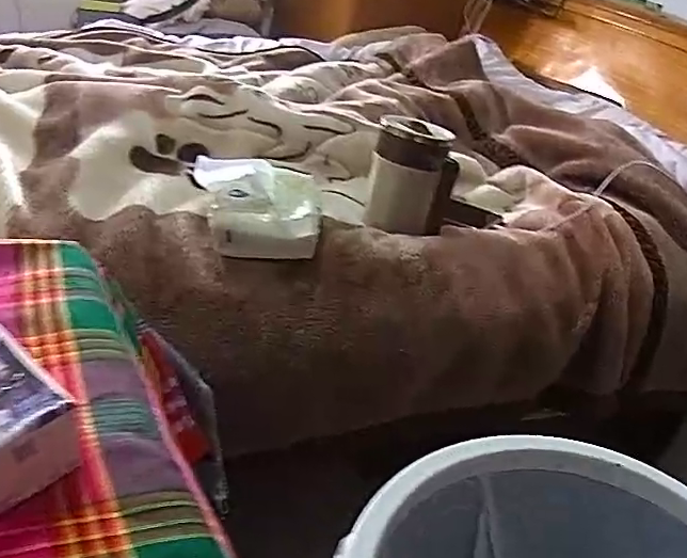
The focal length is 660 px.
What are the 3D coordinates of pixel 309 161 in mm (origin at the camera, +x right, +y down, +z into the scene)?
(-45, -157, 864)

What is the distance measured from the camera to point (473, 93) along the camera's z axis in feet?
4.292

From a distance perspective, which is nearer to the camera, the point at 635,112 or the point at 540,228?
the point at 540,228

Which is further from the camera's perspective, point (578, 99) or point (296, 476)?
point (578, 99)

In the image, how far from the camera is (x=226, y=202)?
0.600 m

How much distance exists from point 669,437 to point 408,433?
56.5 cm

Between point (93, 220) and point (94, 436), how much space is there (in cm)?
37.1

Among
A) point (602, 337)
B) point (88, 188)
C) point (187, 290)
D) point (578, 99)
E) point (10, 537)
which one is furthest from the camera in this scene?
point (578, 99)

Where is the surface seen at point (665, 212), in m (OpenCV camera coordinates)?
(0.465, -0.114, 0.881)

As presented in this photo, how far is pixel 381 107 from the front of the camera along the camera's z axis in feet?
3.630

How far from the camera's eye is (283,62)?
1533mm

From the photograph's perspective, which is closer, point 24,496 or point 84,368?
point 24,496

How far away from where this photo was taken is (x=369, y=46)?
6.186 feet

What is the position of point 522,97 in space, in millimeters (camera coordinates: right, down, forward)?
(351, -379, 1269)

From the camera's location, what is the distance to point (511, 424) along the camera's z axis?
0.762m

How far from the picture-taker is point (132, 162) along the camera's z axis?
740 mm

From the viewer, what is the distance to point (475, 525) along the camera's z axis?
0.328 metres

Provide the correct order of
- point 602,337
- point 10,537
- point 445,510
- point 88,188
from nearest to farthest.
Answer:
point 10,537, point 445,510, point 88,188, point 602,337

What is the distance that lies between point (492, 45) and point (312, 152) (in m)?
1.124

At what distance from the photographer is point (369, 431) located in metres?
0.653

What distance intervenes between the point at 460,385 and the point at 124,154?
0.466 m

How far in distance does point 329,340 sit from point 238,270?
0.346 ft

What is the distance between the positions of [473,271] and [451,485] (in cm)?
40.4
